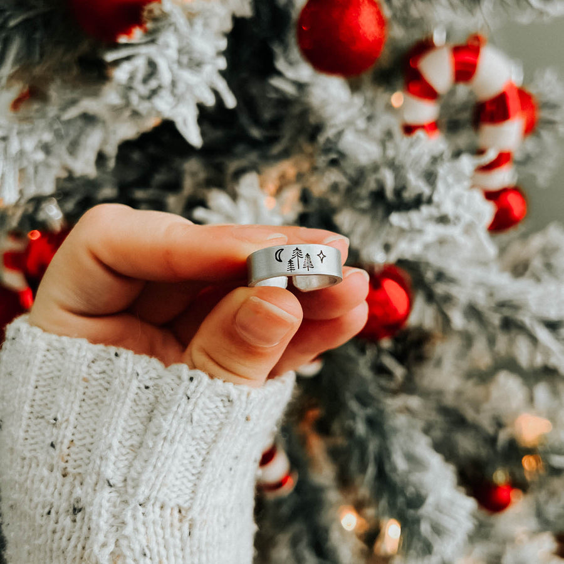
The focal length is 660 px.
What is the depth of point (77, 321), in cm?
27.5
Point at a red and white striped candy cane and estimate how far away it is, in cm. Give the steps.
Position in the image: (490, 106)
Endpoints: (419, 44), (516, 179)
Size in pixels = √((516 - 419)² + (179 - 44)²) = 166 px
Real size ≈ 8.6 cm
Distance from the camera = focal length · real size / size in pixels = 660 · 8.6 / 166 = 34.2 cm
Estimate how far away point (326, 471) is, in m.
0.391
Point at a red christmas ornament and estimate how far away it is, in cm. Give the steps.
Position in the image: (387, 303)
Endpoints: (377, 340), (396, 266)
Size in pixels = √((396 - 377)² + (340 - 266)²) = 76 px
Real size ≈ 3.8 cm
Distance from the camera = focal length · real size / size in pixels = 660 · 3.8 / 76 = 33.0 cm
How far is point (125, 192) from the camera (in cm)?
34.4
